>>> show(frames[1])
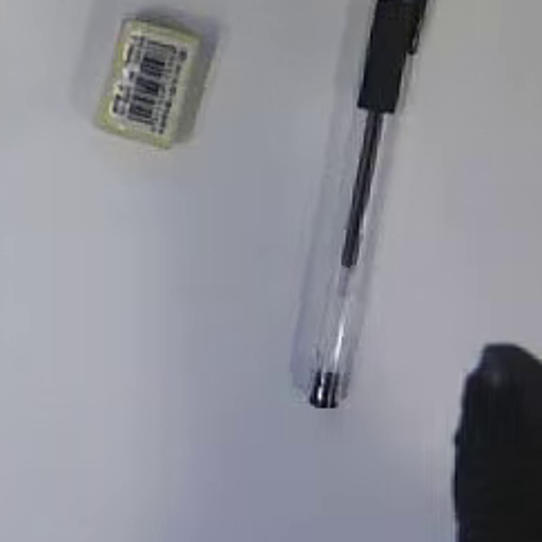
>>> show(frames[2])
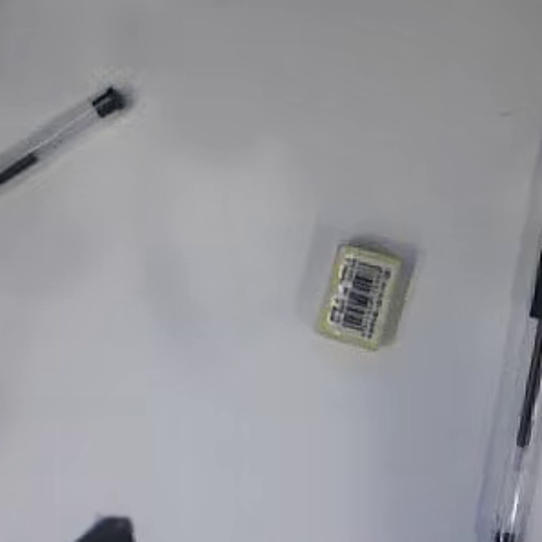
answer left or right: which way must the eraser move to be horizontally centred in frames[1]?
right
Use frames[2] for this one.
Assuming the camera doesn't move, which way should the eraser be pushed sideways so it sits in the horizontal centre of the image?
left
